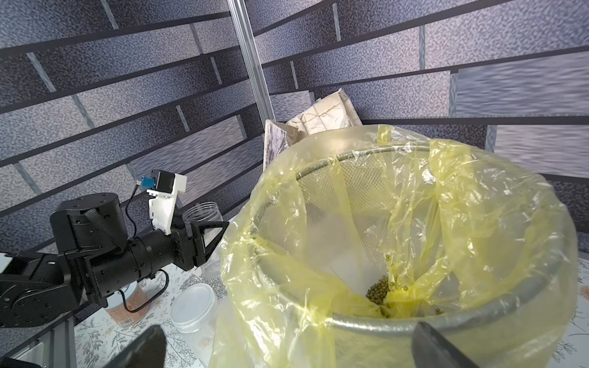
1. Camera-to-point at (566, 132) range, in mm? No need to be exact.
420mm
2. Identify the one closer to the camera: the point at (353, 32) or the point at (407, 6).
the point at (407, 6)
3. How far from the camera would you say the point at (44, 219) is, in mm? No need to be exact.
538mm
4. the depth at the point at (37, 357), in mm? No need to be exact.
507mm
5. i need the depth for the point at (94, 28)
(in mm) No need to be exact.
548mm
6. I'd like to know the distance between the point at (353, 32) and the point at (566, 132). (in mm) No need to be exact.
420mm
